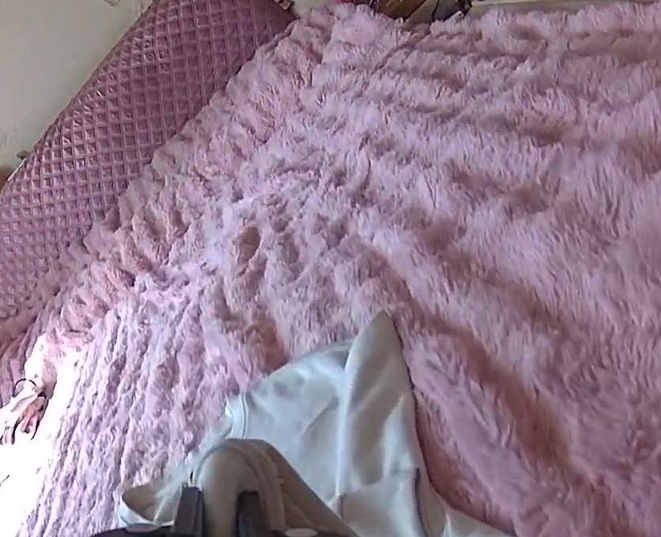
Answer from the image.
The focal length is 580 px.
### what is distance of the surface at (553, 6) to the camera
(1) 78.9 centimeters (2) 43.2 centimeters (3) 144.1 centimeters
(1)

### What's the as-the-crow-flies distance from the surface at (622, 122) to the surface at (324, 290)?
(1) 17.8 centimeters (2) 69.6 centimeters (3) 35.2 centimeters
(3)

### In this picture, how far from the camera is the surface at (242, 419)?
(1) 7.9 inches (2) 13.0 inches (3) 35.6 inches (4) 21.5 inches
(4)

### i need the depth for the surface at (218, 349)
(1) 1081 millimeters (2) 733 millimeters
(2)

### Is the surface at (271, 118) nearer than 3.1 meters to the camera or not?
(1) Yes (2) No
(1)

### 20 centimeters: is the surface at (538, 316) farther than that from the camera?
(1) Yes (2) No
(1)

